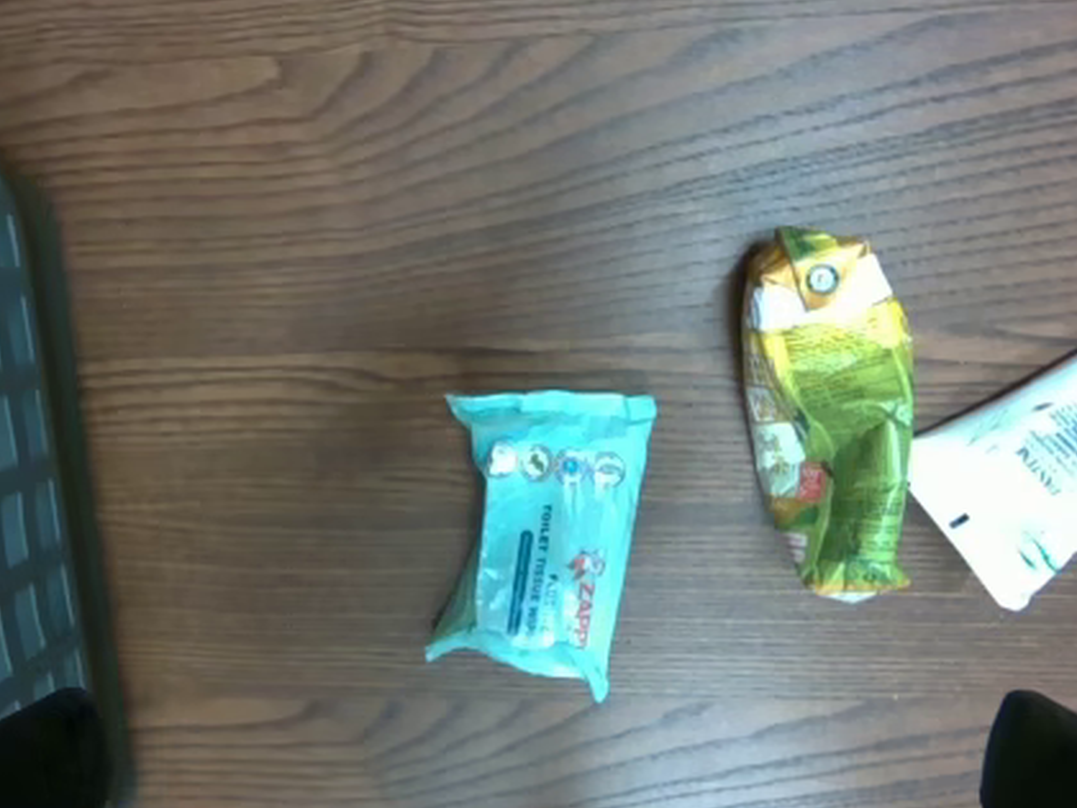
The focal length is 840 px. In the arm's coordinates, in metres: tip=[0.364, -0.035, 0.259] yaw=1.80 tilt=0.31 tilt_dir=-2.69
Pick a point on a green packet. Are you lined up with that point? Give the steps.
Green packet: pixel (829, 409)
Going straight down, the gripper lands at: (571, 433)
Error right in the picture: about 0.094 m
Error up in the picture: about 0.014 m
Picture right, in the arm's axes = (cos(yaw), sin(yaw)) = (cos(1.80), sin(1.80)) = (-0.227, 0.974)
Picture up, in the arm's axes = (-sin(yaw), cos(yaw)) = (-0.974, -0.227)
Move = error right * picture right + error up * picture up = 0.094 * (-0.227, 0.974) + 0.014 * (-0.974, -0.227) = (-0.035, 0.088) m
Target = tip + move = (0.364, -0.035) + (-0.035, 0.088) = (0.329, 0.053) m
Length of the move = sqrt((-0.035)^2 + 0.088^2) = 0.095 m
Lined up (within 0.02 m)? 0.095 >= 0.02, so no
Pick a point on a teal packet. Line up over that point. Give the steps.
Teal packet: pixel (542, 560)
Going straight down, the gripper lands at: (571, 433)
Error right in the picture: about -0.011 m
Error up in the picture: about -0.051 m
Picture right, in the arm's axes = (cos(yaw), sin(yaw)) = (cos(1.80), sin(1.80)) = (-0.227, 0.974)
Picture up, in the arm's axes = (-sin(yaw), cos(yaw)) = (-0.974, -0.227)
Move = error right * picture right + error up * picture up = -0.011 * (-0.227, 0.974) + (-0.051) * (-0.974, -0.227) = (0.052, 0.001) m
Target = tip + move = (0.364, -0.035) + (0.052, 0.001) = (0.416, -0.034) m
Length of the move = sqrt(0.052^2 + 0.001^2) = 0.052 m
Lined up to begin with (within 0.02 m)? 0.052 >= 0.02, so no
